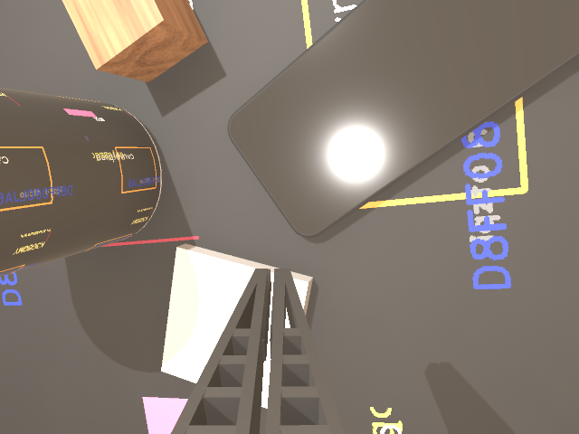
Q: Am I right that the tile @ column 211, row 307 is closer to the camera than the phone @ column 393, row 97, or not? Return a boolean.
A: false
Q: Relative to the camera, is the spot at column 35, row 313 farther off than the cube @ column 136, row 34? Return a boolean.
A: true
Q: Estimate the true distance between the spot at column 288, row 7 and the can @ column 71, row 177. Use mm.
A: They're about 118 millimeters apart.
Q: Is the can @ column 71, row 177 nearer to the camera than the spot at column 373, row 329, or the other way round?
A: The closer one is the can @ column 71, row 177.
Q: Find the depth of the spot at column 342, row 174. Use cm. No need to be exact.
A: 20 centimeters, roughly.
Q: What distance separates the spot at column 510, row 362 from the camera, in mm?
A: The camera is 194 millimeters from the spot at column 510, row 362.
